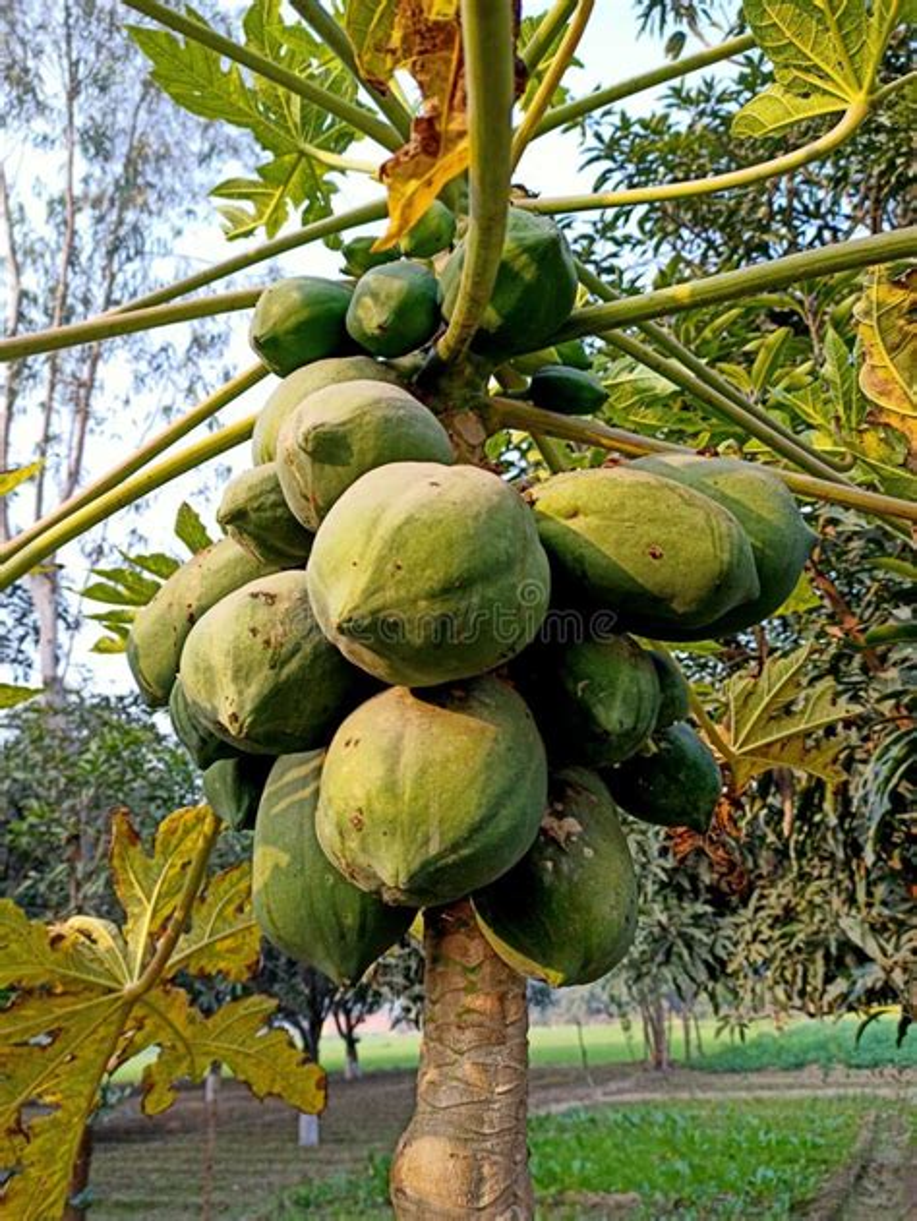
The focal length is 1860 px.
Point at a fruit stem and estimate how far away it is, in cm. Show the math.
Position in the image: (714, 180)
Opposite edges: (536, 211), (861, 122)
Size in the image = √((861 − 536)² + (211 − 122)²) = 337 px
True size ≈ 24.5 cm
Depth = focal length × true size / size in the image = 1860 × 24.5 / 337 = 135.2 cm
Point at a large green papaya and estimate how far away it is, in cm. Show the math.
Position in the image: (428, 573)
Opposite edges: (308, 571), (548, 575)
Size in the image = √((548 − 308)² + (575 − 571)²) = 240 px
True size ≈ 13.3 cm
Depth = focal length × true size / size in the image = 1860 × 13.3 / 240 = 103.1 cm
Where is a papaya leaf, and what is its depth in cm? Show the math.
Position in the image: (782, 720)
Opposite edges: (730, 757), (832, 685)
Size in the image = √((832 − 730)² + (757 − 685)²) = 125 px
True size ≈ 11.0 cm
Depth = focal length × true size / size in the image = 1860 × 11.0 / 125 = 163.7 cm
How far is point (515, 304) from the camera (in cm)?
119.0
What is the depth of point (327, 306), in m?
1.264
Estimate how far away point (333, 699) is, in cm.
112.2
